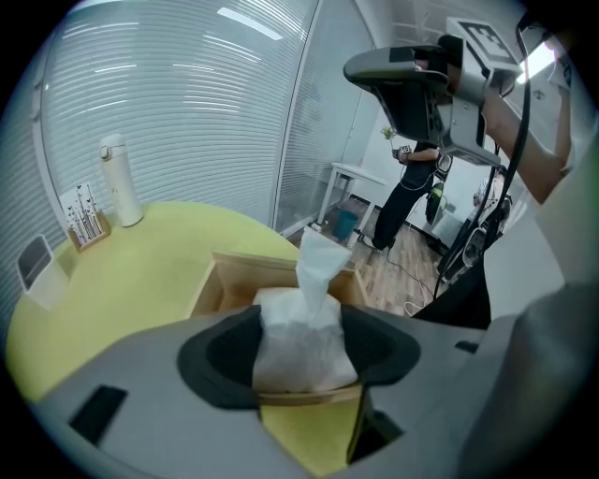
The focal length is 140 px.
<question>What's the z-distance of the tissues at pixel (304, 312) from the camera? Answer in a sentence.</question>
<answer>The tissues at pixel (304, 312) sit about 84 millimeters away.</answer>
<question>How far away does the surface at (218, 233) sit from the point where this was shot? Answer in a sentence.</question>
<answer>I'd say 246 millimeters.</answer>
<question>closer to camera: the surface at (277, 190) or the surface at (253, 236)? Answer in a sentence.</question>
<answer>It looks like the surface at (253, 236) is nearer.</answer>
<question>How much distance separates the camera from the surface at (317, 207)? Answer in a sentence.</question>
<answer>The surface at (317, 207) sits about 1550 millimeters away.</answer>
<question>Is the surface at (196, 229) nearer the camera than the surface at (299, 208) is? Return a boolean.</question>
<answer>True</answer>
